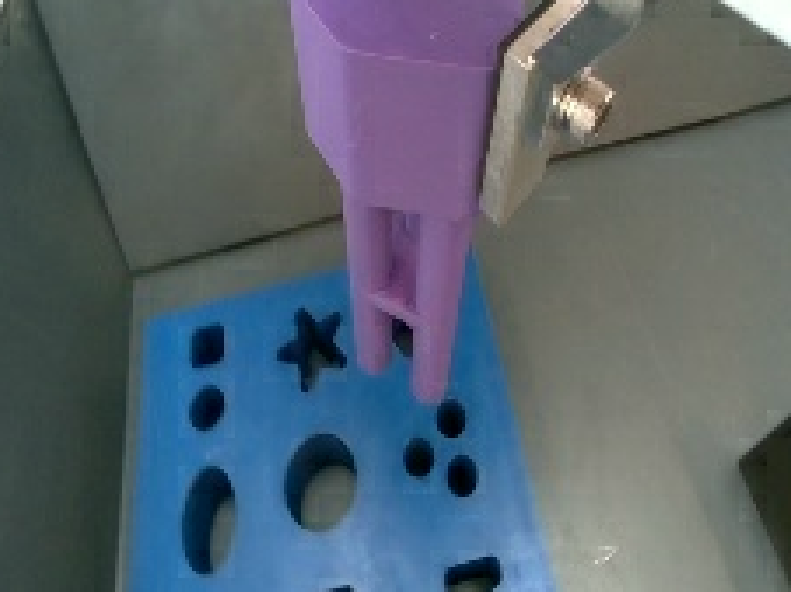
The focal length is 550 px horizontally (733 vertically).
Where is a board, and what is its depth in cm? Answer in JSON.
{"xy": [215, 453], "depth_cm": 33.4}
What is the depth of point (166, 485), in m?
0.327
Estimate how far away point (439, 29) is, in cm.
13.2
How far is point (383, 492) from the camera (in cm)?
31.7
